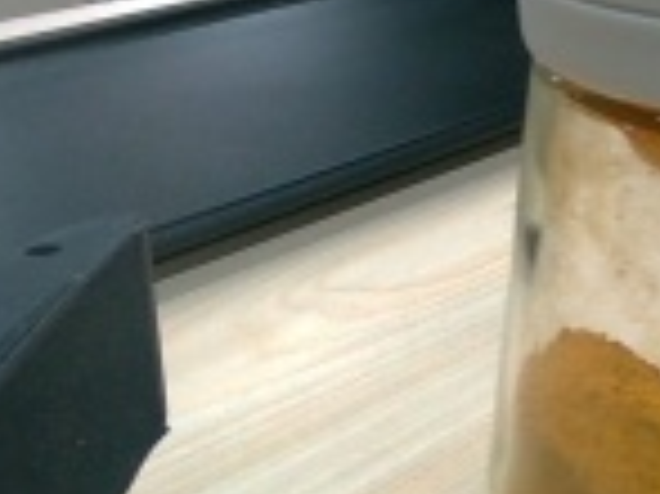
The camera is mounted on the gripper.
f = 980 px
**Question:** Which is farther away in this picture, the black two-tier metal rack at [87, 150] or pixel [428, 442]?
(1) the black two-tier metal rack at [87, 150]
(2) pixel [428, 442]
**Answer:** (1) the black two-tier metal rack at [87, 150]

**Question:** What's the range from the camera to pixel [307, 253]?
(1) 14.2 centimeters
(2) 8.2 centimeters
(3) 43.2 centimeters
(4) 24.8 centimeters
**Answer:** (4) 24.8 centimeters

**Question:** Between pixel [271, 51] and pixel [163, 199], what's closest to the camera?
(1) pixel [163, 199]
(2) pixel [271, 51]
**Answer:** (1) pixel [163, 199]

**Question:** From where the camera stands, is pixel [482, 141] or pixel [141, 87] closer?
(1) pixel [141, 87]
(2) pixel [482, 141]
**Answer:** (2) pixel [482, 141]

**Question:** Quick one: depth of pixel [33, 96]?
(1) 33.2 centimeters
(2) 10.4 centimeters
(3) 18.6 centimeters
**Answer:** (1) 33.2 centimeters

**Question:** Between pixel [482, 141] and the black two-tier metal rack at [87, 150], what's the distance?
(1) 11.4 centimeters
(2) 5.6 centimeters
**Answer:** (1) 11.4 centimeters

